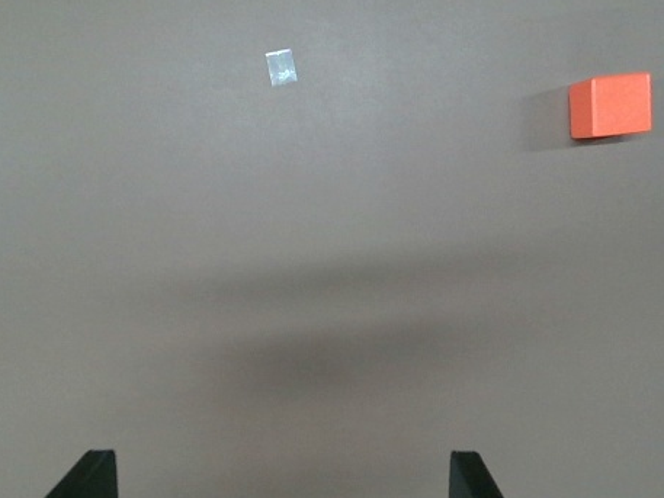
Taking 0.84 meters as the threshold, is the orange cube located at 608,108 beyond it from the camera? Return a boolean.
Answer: False
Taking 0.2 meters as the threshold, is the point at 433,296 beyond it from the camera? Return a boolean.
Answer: True
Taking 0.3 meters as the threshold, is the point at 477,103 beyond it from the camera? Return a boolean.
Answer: True
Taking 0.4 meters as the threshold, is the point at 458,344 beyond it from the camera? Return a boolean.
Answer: True
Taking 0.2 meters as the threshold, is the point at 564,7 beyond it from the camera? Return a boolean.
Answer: True
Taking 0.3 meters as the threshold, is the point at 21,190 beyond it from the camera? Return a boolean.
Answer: True
